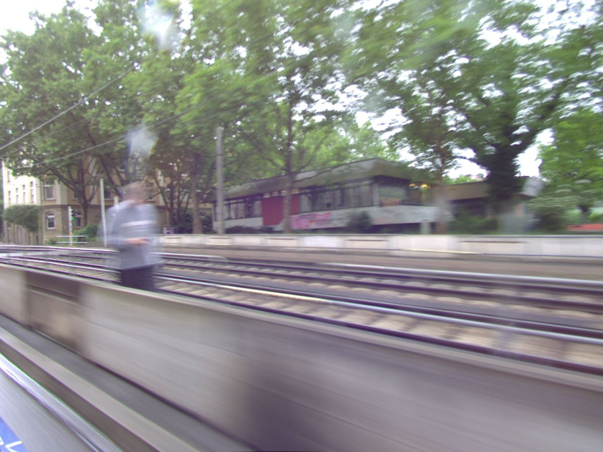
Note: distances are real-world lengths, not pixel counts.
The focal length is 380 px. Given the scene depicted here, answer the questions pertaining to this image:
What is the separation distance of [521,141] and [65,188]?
50.8m

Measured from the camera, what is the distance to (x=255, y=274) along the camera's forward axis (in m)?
11.3

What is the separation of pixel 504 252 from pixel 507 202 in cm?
1972

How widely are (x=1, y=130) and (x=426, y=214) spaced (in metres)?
35.9

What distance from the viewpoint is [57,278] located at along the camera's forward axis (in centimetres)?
950

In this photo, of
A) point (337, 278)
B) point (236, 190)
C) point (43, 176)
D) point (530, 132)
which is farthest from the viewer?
point (43, 176)

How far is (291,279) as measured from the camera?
10206 mm

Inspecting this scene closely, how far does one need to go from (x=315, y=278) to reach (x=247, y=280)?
6.15 ft

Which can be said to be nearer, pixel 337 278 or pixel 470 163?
pixel 337 278

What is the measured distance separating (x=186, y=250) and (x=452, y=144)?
15666mm

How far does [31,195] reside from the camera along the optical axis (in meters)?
49.2

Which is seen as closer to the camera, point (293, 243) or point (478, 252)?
point (478, 252)

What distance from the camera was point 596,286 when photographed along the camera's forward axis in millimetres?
8097

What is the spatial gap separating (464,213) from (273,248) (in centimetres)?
1609

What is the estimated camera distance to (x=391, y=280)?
9.98 metres

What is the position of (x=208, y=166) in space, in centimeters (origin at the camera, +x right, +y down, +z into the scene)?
(-908, -569, 3636)

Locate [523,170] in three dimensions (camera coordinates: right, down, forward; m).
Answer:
(14.99, -3.63, 26.34)

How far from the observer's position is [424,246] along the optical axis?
1288 centimetres

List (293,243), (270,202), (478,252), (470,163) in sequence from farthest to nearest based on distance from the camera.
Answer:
(270,202) > (470,163) > (293,243) > (478,252)

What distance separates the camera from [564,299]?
6759 millimetres

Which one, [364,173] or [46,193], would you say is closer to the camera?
[364,173]

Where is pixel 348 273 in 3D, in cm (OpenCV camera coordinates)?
(136, 136, 1108)

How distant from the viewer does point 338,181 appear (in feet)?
97.7
